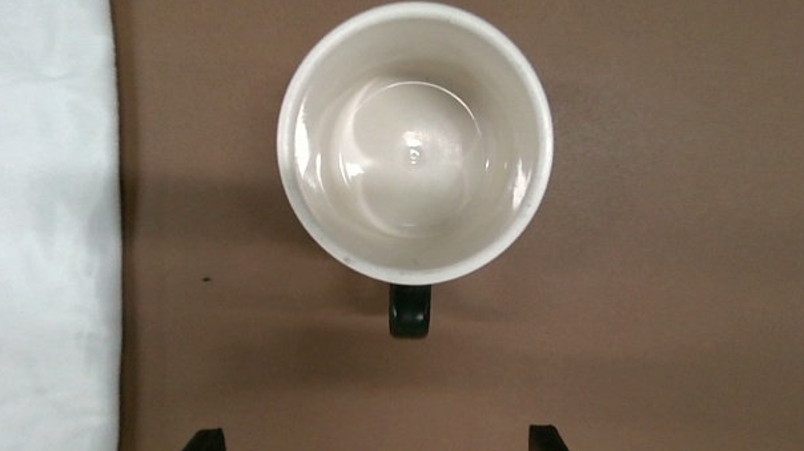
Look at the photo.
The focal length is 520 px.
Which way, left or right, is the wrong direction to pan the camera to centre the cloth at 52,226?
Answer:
right
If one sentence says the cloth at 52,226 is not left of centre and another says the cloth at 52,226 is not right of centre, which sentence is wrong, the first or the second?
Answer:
the first
